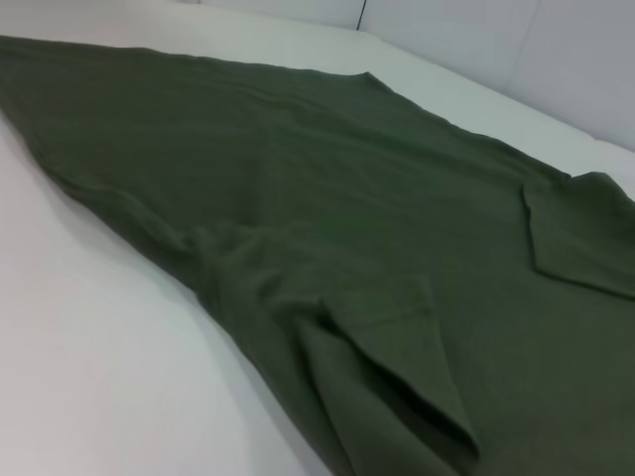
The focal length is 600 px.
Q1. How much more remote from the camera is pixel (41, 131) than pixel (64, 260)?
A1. 12.9 cm

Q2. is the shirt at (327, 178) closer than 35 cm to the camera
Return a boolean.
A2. False

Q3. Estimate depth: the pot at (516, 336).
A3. I don't see the pot anywhere in the frame.

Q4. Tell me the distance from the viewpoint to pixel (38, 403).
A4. 22.0 cm

